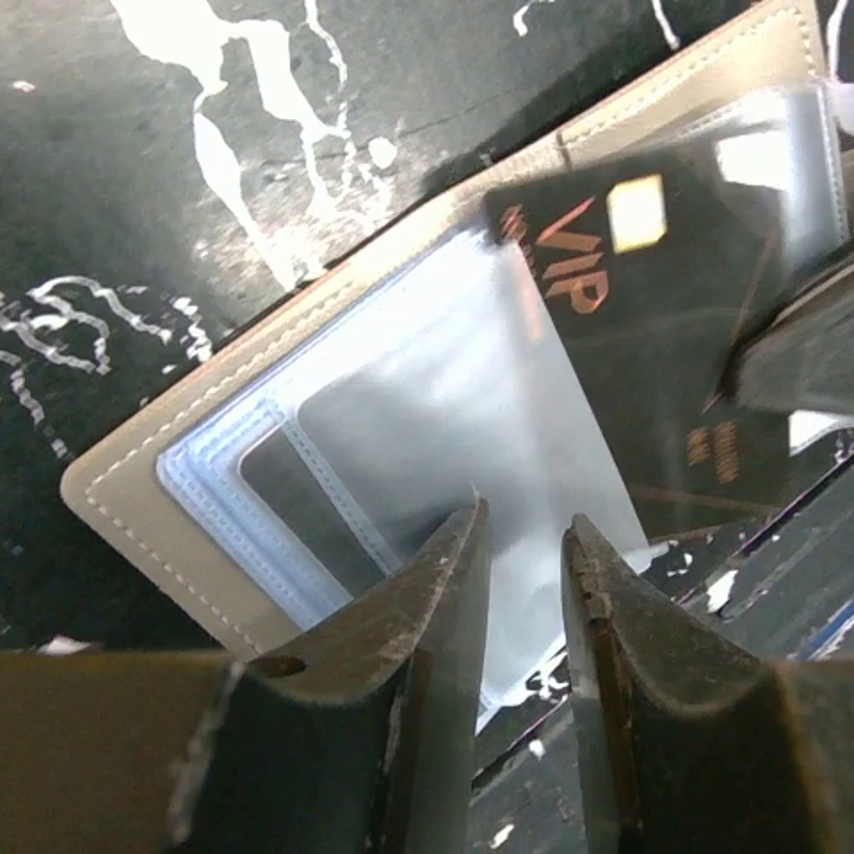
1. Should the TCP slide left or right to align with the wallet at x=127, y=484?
left
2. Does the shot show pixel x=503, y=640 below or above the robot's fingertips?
below
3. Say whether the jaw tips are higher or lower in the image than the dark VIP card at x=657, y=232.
lower
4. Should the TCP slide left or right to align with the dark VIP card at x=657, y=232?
right
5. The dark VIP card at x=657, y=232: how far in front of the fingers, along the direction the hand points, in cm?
3.7
